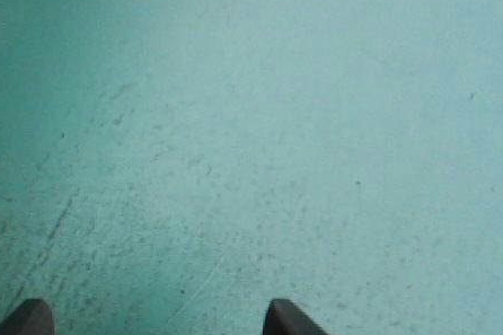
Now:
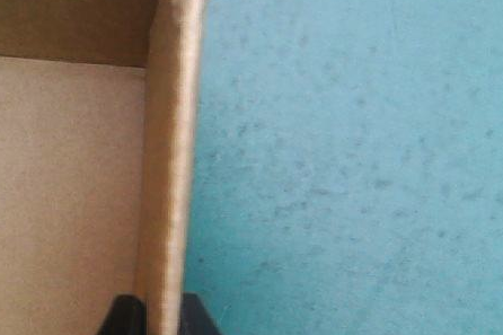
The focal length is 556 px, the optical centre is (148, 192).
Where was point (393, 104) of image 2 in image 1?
[339, 280]
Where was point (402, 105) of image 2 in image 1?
[344, 282]
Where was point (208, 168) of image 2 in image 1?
[232, 299]
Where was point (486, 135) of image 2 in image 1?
[389, 307]
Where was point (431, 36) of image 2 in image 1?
[363, 247]
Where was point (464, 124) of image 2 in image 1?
[377, 299]
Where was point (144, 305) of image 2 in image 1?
on the gripper
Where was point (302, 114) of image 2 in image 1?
[289, 277]
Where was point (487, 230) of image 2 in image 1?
out of view
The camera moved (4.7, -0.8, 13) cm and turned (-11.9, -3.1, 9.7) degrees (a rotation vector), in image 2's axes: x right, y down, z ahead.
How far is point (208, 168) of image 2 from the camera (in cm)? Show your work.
Match in image 1: (232, 299)
Lens distortion: small
With the camera's turn undone = (232, 299) rotated by (11.9, 3.1, -9.7) degrees = (269, 165)
Shift in x = 269 - 208 = 61 px
Pixels from centre = 269 - 148 = 121 px
Depth = (focal length * move right - pixels from centre * move ahead) / shift = (556 * 4.7 - 121 * 13) / 61 = (2613.2 - 1573) / 61 = 1040.2 / 61 = 17.1 cm
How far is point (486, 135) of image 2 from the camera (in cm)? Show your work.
Match in image 1: (389, 307)
Lens distortion: small
With the camera's turn undone = (389, 307) rotated by (11.9, 3.1, -9.7) degrees = (428, 147)
Shift in x = 428 - 486 = -58 px
Pixels from centre = 428 - 148 = 280 px
Depth = (focal length * move right - pixels from centre * move ahead) / shift = (556 * 4.7 - 280 * 13) / (-58) = (2613.2 - 3640) / (-58) = -1026.8 / (-58) = 17.7 cm
